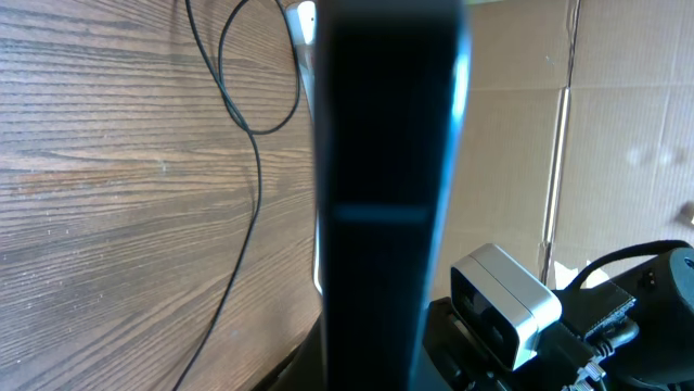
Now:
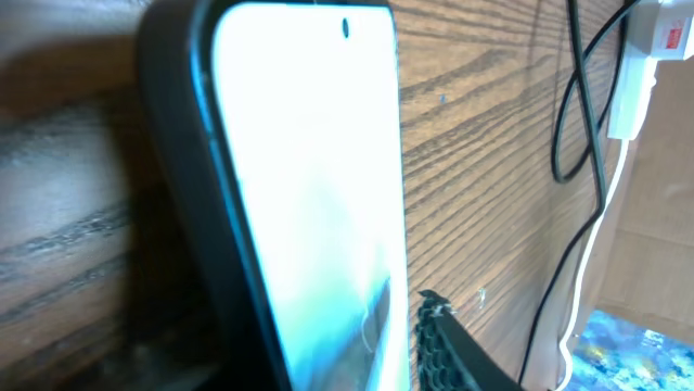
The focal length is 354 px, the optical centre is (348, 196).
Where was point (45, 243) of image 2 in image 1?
out of view
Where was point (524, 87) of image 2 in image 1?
[173, 52]
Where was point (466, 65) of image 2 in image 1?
[107, 22]
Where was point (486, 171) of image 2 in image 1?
[143, 84]
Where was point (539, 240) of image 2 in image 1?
[233, 163]
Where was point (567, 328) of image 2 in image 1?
[318, 271]
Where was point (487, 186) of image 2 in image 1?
[147, 94]
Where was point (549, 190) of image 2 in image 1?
[232, 130]
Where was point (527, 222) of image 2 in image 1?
[208, 140]
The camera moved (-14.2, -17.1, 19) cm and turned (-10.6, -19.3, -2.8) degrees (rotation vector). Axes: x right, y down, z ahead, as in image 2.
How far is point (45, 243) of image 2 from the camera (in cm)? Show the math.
In image 1: out of view, so can't triangulate
Depth by eye ≈ 5.5 cm
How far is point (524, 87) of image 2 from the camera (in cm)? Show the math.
In image 1: (173, 52)
Lens distortion: small
Without the rotation = (173, 52) rotated by (10.6, 19.3, 2.8) degrees = (304, -18)
Parallax in x = 304 - 524 = -220 px
Pixels from centre = 304 - 348 = -44 px
Depth = (focal length * move right - pixels from centre * move ahead) / parallax = (354 * (-14.2) - (-44) * 19) / (-220) = (-5026.8 - (-836)) / (-220) = -4190.8 / (-220) = 19.0 cm
